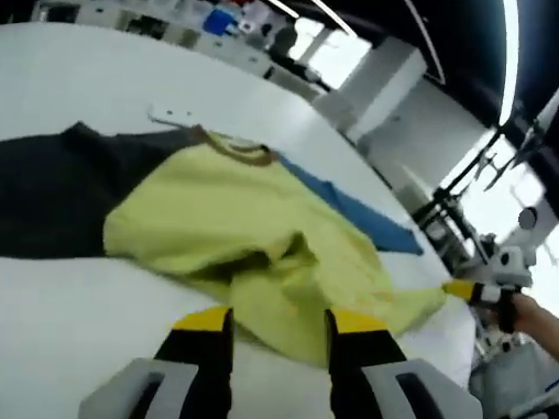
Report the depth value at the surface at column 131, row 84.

Roughly 28.4 cm.

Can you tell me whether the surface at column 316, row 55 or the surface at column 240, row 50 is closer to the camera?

It looks like the surface at column 240, row 50 is nearer.

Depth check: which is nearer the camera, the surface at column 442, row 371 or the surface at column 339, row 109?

Closer: the surface at column 442, row 371

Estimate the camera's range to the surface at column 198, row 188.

21.4 cm.

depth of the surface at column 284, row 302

Somewhere near 17.0 cm.

